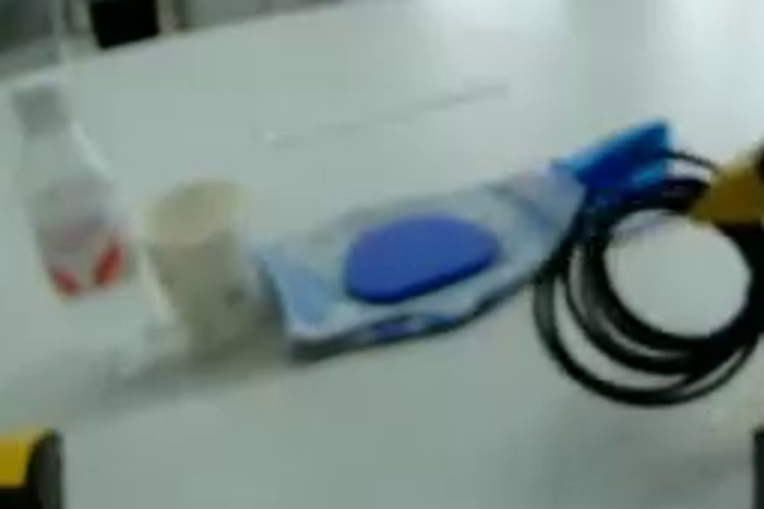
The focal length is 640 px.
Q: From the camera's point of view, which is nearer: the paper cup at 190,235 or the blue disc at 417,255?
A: paper cup
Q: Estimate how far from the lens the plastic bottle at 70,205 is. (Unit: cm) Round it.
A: 29
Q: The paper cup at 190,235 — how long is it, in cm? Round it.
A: 10
